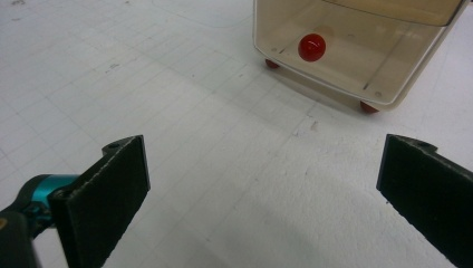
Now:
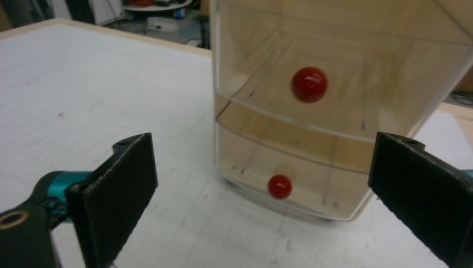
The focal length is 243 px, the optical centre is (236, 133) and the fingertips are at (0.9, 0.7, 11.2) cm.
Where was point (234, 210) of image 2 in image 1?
[266, 89]
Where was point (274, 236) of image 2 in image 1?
[302, 115]
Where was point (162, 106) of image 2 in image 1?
[217, 1]
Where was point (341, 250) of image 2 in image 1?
[373, 140]
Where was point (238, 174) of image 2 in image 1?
[276, 53]
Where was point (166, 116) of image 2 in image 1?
[219, 10]
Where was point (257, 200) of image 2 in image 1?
[291, 85]
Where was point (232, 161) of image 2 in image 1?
[272, 44]
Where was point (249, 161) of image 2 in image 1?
[289, 45]
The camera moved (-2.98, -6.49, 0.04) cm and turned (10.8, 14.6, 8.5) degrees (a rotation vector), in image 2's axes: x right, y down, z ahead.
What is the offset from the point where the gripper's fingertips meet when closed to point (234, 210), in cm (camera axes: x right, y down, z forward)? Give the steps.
Same point in image 1: (266, 89)
Lens distortion: small
Without the rotation = (266, 89) rotated by (-10.8, -14.6, -8.5) degrees = (200, 136)
Disparity in y = 136 - 210 = -74 px
Pixels from centre = 136 - 133 = 3 px
Depth = (focal length * move down - pixels from centre * move ahead) / disparity = (243 * (-6.49) - 3 * 0.04) / (-74) = (-1577.07 - 0.12) / (-74) = -1577.19 / (-74) = 21.3 cm
Right of the camera = (x - centre x) * depth / focal length = (234 - 236) * 21.3 / 243 = -0.2 cm
Down from the camera = (y - centre y) * depth / focal length = (210 - 133) * 21.3 / 243 = 6.7 cm
Offset = (right, down, depth) - fingertips = (-0.2, 6.7, 21.3) - (0.9, 0.7, 11.2) = (-1.1, 6.0, 10.1) cm
Between the fingers? no
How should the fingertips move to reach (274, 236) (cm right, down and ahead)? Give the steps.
Same point in image 1: (302, 115)
Lens distortion: small
Without the rotation = (302, 115) rotated by (-10.8, -14.6, -8.5) degrees = (239, 156)
Disparity in y = 156 - 236 = -80 px
Pixels from centre = 156 - 133 = 23 px
Depth = (focal length * move down - pixels from centre * move ahead) / disparity = (243 * (-6.49) - 23 * 0.04) / (-80) = (-1577.07 - 0.92) / (-80) = -1577.99 / (-80) = 19.7 cm
Right of the camera = (x - centre x) * depth / focal length = (274 - 236) * 19.7 / 243 = 3.1 cm
Down from the camera = (y - centre y) * depth / focal length = (236 - 133) * 19.7 / 243 = 8.4 cm
Offset = (right, down, depth) - fingertips = (3.1, 8.4, 19.7) - (0.9, 0.7, 11.2) = (2.2, 7.7, 8.5) cm
Between the fingers? no
